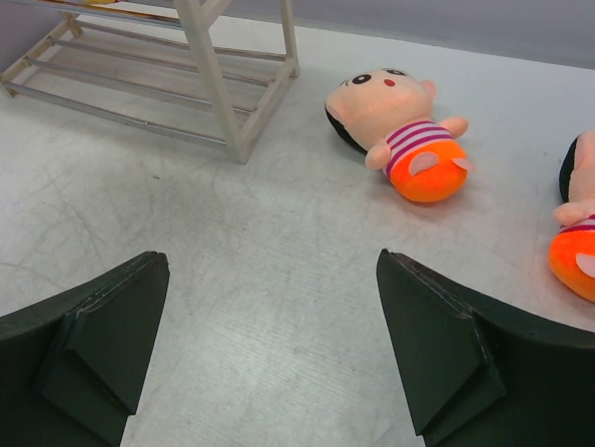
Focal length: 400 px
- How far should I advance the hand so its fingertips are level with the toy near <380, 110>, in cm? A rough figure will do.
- 26cm
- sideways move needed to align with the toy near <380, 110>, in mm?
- right by 115mm
